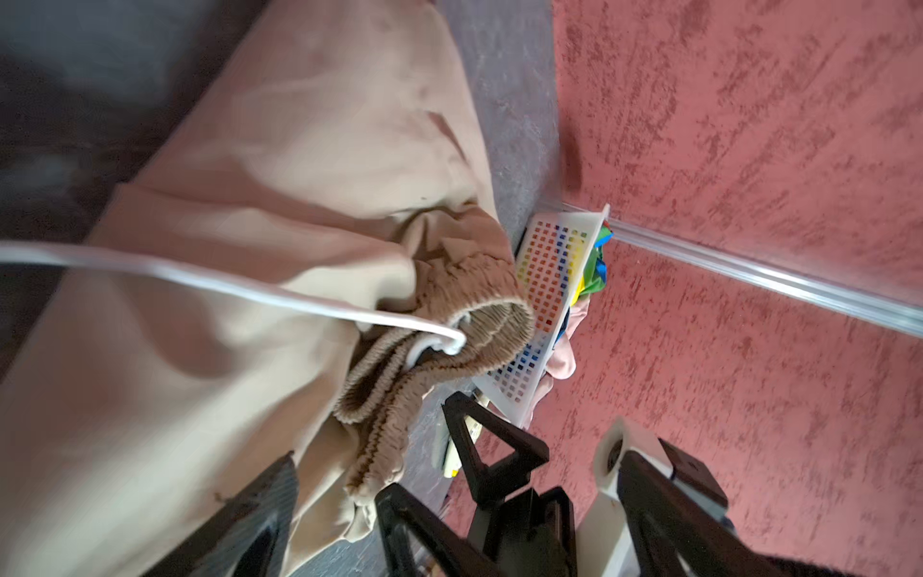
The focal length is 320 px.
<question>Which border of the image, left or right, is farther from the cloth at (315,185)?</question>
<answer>Right</answer>
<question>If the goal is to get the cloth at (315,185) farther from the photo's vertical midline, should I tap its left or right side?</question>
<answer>Right</answer>
